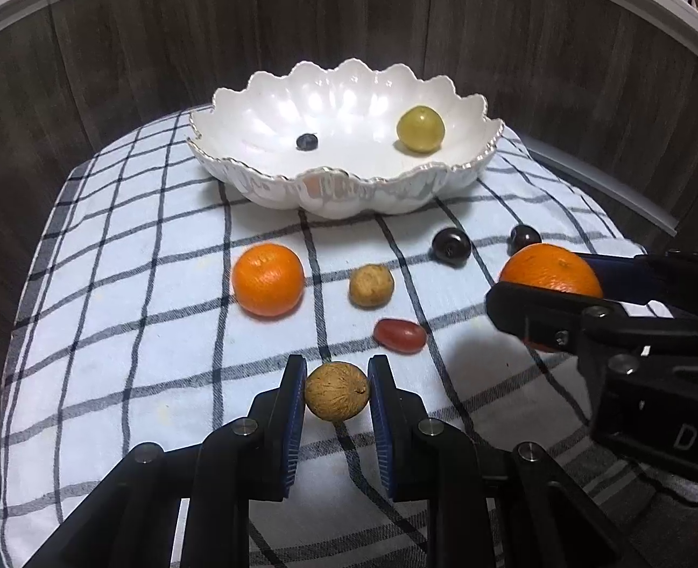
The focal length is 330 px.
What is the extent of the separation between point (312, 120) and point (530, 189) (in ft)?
0.823

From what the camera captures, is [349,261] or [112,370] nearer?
[112,370]

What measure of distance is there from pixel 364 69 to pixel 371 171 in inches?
6.85

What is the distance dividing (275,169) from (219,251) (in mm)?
105

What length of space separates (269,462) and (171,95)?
0.638 meters

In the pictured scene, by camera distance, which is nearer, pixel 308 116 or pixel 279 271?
pixel 279 271

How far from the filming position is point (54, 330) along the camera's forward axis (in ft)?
0.580

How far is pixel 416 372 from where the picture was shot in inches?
6.93

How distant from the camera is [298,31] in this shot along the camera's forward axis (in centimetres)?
53.0

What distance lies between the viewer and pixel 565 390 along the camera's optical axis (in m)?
0.162

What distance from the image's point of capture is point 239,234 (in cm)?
24.6

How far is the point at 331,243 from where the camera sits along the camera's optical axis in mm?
240

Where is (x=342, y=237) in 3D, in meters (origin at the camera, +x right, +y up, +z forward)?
(-0.005, 0.034, 0.245)

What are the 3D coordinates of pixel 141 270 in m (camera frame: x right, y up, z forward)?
(-0.159, 0.010, 0.218)

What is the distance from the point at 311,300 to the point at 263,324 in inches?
1.34

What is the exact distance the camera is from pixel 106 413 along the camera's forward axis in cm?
14.7

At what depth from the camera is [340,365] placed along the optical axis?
0.114 meters

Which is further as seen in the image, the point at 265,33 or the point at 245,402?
the point at 265,33

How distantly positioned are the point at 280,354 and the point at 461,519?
5.74 inches

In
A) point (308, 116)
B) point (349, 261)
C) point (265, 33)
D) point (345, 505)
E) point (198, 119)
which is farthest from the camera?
point (265, 33)

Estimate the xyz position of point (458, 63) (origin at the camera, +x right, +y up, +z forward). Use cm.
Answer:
(19.3, 37.7, 45.6)

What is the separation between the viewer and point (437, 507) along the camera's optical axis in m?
0.055

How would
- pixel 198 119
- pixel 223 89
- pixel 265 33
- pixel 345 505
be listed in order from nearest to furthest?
1. pixel 345 505
2. pixel 198 119
3. pixel 223 89
4. pixel 265 33
